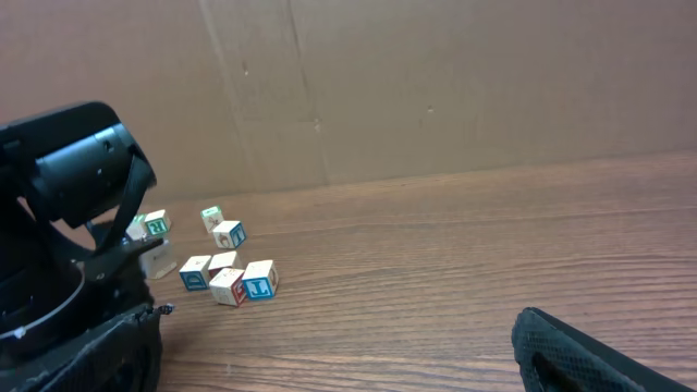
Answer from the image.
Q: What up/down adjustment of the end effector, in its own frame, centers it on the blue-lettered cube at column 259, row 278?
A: Down 17.1 cm.
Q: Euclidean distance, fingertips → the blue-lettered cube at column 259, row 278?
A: 31.0 cm.
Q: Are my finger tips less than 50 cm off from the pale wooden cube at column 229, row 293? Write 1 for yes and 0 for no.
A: 1
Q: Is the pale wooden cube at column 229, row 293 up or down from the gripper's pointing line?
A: Down.
